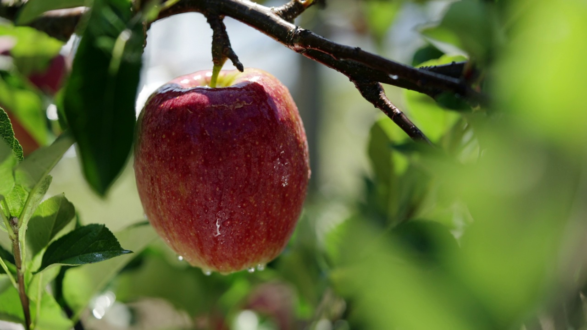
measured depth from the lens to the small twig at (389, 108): 288 mm
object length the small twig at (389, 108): 40 mm
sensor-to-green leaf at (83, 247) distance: 297 mm
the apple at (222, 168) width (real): 78 mm
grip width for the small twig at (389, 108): 5 mm
